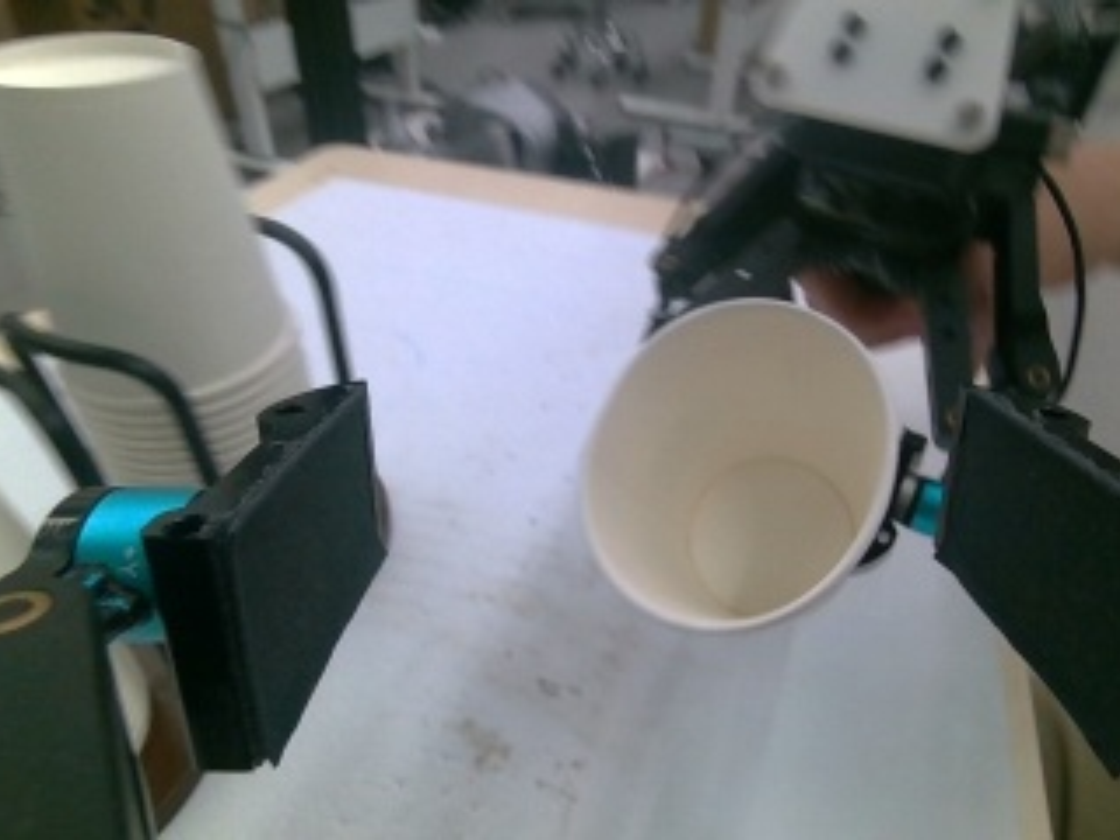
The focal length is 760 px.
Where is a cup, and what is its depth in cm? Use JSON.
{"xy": [736, 470], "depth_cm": 19.5}
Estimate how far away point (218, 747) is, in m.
0.071
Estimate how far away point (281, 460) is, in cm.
7.8
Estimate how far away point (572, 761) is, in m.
0.258
